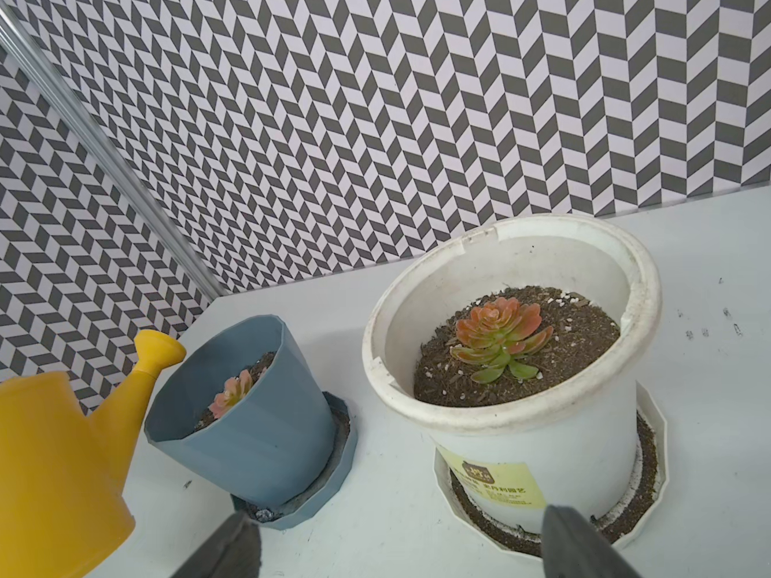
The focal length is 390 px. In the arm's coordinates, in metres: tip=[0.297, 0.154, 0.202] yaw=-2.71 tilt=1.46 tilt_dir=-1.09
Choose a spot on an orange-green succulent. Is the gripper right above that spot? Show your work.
Orange-green succulent: at (500, 337)
Where the gripper would land: below the image
Gap right in the image: about 0.047 m
Gap up in the image: about 0.139 m
Image right, in the arm's axes = (cos(yaw), sin(yaw)) = (cos(-2.71), sin(-2.71)) = (-0.908, -0.418)
Image up, in the arm's axes = (-sin(yaw), cos(yaw)) = (0.418, -0.908)
Move = gap right * image right + gap up * image up = 0.047 * (-0.908, -0.418) + 0.139 * (0.418, -0.908) = (0.015, -0.146) m
New position = tip + move = (0.297, 0.154) + (0.015, -0.146) = (0.312, 0.008) m
Length of the move = sqrt(0.015^2 + (-0.146)^2) = 0.147 m
Lined up (within 0.02 m)? 0.147 >= 0.02, so no
